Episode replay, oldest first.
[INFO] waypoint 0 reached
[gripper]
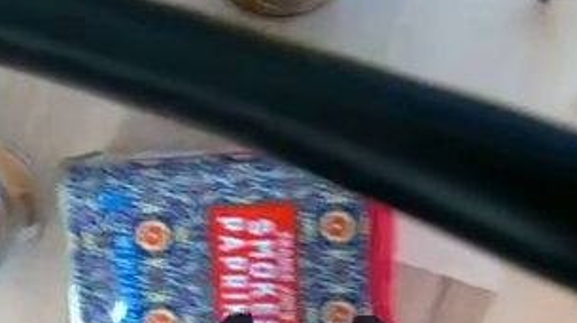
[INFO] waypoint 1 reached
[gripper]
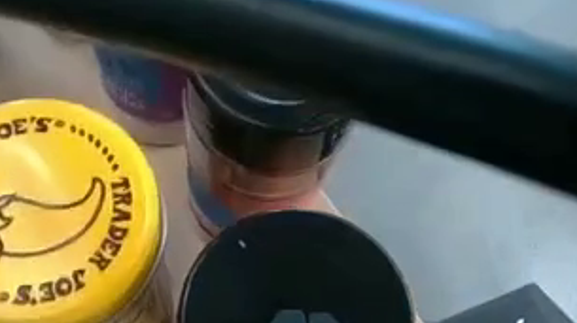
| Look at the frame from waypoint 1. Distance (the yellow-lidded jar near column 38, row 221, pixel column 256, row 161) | 2.1 in |
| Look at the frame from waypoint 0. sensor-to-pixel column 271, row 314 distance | 5.9 in |
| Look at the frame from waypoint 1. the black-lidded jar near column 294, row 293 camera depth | 4.8 in |
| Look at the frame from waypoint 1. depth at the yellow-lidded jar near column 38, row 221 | 4.4 in |
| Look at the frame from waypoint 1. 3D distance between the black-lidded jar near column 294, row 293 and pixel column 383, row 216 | 43.6 in |
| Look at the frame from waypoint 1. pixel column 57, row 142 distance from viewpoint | 4.6 in |
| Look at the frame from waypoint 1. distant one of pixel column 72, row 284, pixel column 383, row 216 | pixel column 383, row 216 |
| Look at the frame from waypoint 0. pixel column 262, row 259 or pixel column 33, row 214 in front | pixel column 262, row 259 |
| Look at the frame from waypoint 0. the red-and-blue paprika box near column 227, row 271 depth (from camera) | 5.8 in |
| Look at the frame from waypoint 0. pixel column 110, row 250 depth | 5.7 in |
